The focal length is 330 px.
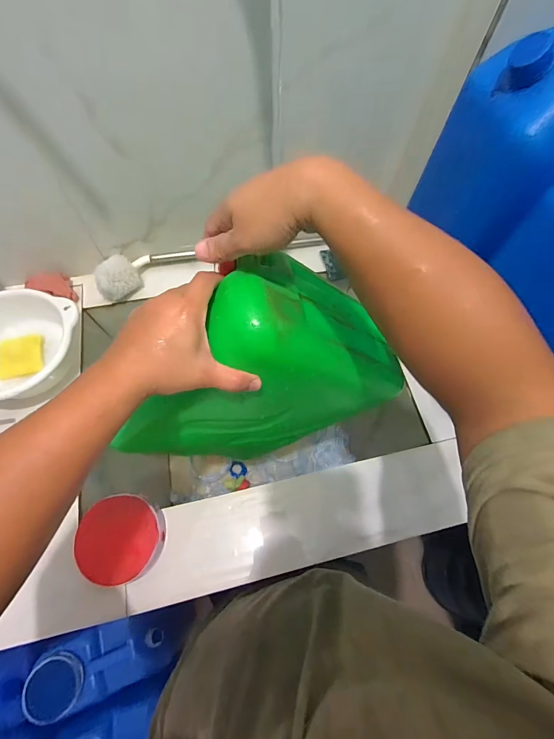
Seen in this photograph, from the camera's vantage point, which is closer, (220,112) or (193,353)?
(193,353)

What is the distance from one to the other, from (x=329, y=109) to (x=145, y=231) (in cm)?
38.3

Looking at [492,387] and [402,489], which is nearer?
[492,387]

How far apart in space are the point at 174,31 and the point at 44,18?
0.153m

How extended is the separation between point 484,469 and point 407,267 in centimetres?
14.5

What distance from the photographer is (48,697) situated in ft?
2.510

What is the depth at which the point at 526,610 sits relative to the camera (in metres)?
0.177

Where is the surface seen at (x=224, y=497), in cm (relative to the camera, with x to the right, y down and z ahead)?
(-8.8, 21.3, 55.7)

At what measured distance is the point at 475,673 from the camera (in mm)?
180

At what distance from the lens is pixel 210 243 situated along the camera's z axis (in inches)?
12.52

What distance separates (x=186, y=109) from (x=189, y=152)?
58 millimetres

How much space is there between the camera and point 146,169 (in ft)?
1.828

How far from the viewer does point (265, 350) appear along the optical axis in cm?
33.5

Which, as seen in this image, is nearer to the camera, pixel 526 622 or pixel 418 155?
pixel 526 622

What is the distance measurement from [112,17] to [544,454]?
2.136ft

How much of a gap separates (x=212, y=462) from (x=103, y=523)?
0.510 m

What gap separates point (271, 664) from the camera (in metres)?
0.315

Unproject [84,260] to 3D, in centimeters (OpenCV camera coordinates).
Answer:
(-38.2, -21.5, 66.3)

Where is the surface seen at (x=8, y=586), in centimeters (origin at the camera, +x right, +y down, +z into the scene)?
(-18.6, 15.0, 23.2)

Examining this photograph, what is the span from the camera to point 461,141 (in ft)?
1.420

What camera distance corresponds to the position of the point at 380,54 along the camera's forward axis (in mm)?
479

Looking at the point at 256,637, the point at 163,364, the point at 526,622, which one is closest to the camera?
the point at 526,622

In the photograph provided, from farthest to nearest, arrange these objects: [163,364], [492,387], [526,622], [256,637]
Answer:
[256,637] → [163,364] → [492,387] → [526,622]
